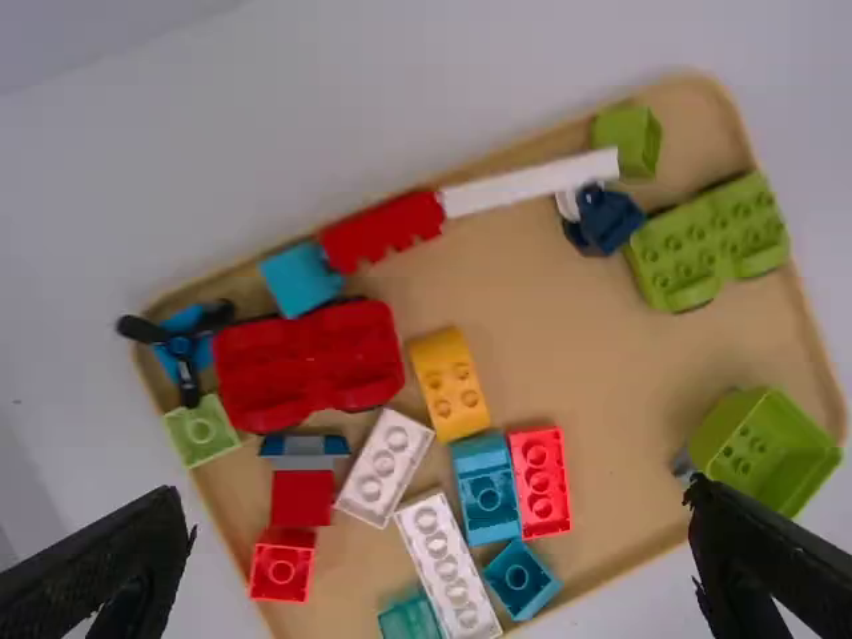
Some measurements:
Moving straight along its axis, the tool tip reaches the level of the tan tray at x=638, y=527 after 16.9 cm.
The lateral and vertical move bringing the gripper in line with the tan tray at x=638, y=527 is 12.8 cm to the right and 18.9 cm down.
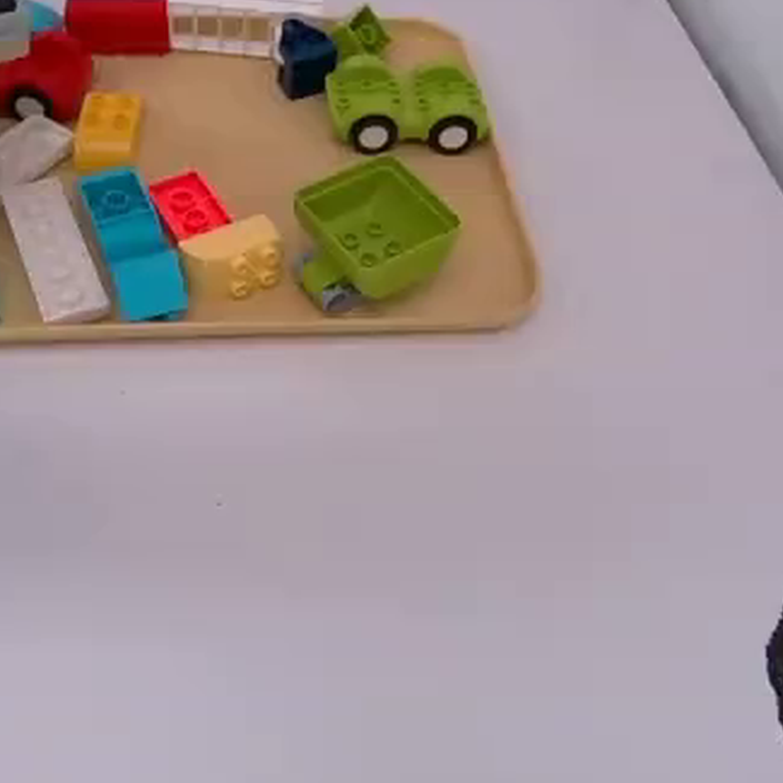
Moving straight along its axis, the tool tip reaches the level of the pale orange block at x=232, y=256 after 34.8 cm.
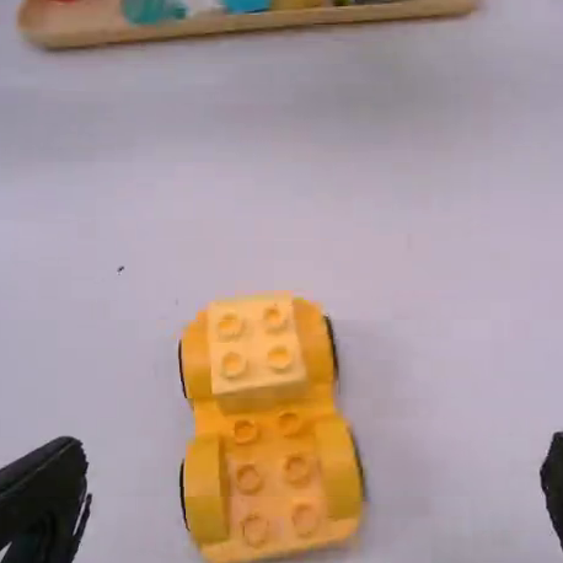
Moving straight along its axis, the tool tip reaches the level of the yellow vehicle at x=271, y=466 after 5.0 cm.
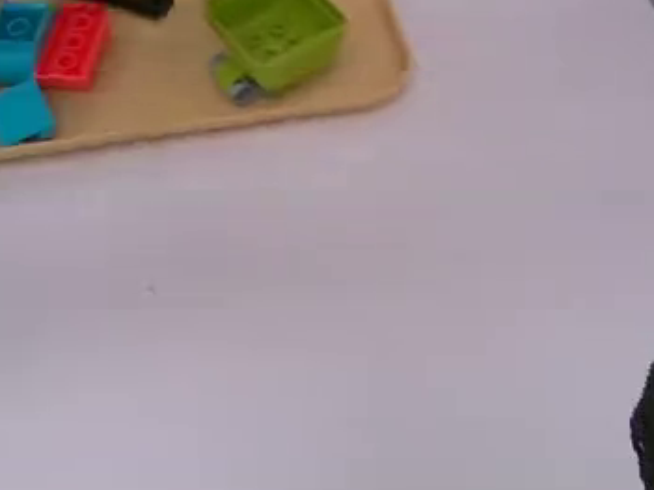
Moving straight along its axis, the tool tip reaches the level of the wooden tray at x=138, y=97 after 33.7 cm.
